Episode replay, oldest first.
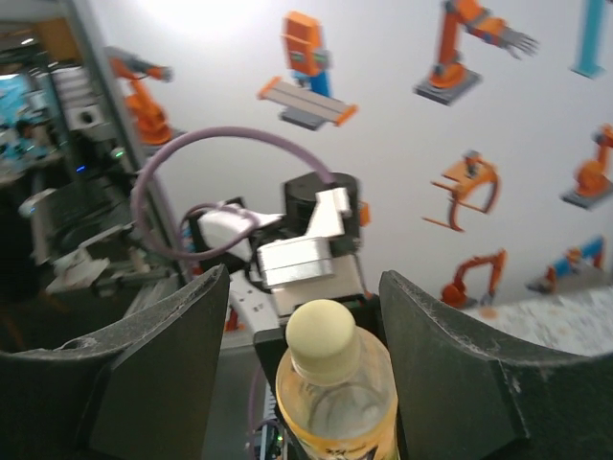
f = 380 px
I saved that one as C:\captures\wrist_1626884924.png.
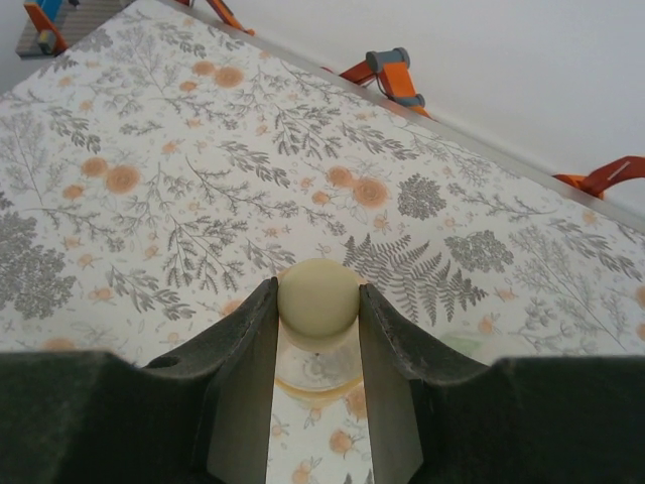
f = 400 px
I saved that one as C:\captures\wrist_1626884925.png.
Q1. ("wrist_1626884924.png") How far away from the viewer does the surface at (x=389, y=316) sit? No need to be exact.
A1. Roughly 133 mm from the viewpoint.

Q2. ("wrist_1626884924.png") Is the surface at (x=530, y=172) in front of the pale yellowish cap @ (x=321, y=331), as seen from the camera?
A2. nope

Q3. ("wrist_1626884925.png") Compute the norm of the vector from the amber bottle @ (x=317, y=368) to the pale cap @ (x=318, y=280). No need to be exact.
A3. About 47 mm.

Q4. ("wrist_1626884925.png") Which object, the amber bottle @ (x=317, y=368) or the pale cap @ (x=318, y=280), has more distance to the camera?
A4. The farther one is the amber bottle.

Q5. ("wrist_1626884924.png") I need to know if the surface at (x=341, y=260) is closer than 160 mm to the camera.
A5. nope

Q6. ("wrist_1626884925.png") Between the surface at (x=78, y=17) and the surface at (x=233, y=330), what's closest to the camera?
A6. The surface at (x=233, y=330), I think.

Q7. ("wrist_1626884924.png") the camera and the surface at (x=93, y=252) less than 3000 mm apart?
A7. yep

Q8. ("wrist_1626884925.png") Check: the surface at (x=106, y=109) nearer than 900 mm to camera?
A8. yep

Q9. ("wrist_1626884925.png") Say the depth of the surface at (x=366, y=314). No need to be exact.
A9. Estimated at 124 mm.

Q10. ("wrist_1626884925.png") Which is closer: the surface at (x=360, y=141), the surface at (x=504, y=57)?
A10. That's the surface at (x=504, y=57).

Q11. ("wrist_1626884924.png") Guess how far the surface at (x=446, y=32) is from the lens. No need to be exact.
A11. Somewhere near 673 mm.

